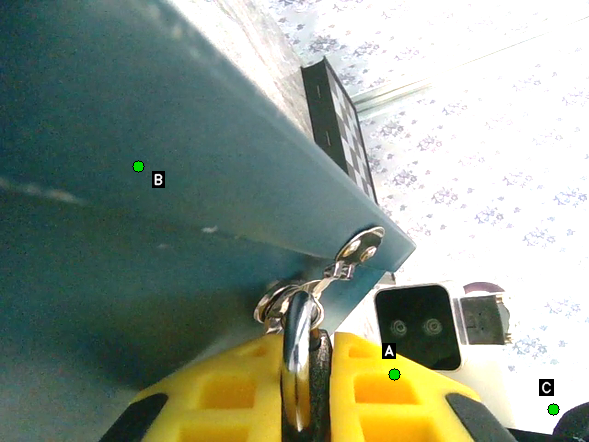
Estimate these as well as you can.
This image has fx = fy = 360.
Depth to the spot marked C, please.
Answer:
Roughly 56.8 cm.
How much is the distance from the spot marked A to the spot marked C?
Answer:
Roughly 68.4 cm.
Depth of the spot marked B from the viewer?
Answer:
Roughly 4.8 cm.
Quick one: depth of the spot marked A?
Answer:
Roughly 7.1 cm.
